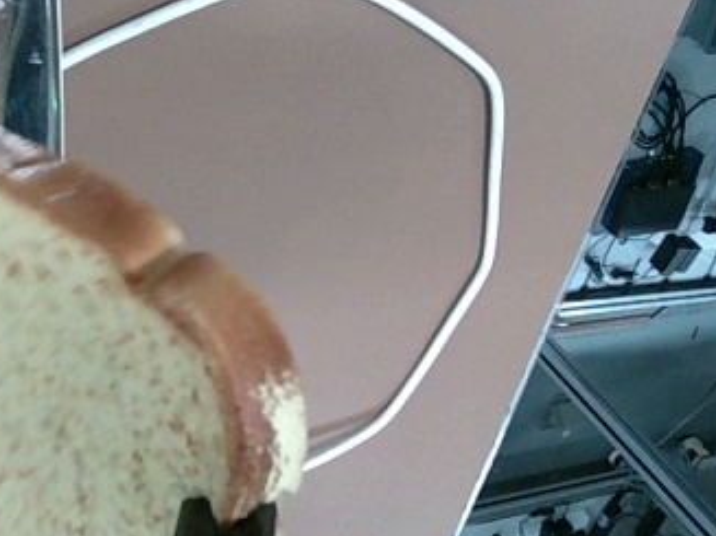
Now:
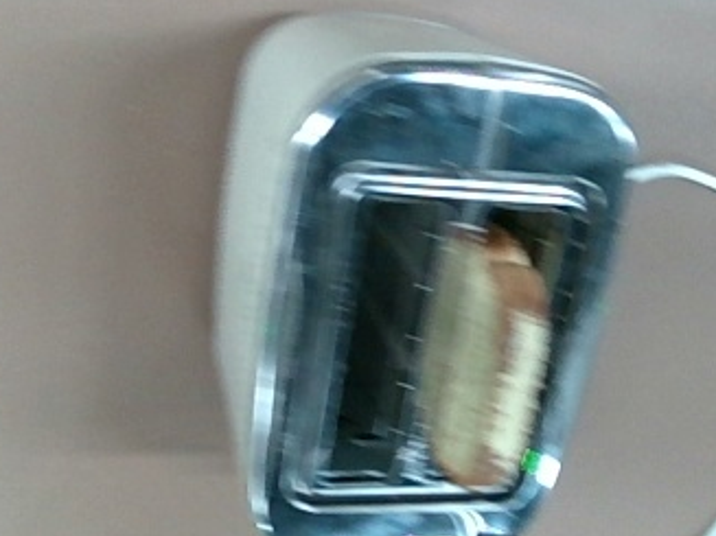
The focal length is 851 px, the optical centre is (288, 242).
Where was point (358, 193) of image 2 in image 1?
out of view
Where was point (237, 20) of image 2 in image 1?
out of view
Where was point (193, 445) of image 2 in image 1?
out of view
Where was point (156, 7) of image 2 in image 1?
out of view
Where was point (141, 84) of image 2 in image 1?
out of view
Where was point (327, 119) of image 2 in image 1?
out of view
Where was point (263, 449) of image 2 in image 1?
out of view
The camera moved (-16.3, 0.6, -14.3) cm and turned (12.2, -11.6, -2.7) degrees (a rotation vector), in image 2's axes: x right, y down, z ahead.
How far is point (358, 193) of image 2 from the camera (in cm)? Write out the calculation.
In image 1: out of view, so can't triangulate
Depth by eye ≈ 34.0 cm
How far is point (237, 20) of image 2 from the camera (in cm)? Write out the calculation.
In image 1: out of view, so can't triangulate
Depth by eye ≈ 48.4 cm
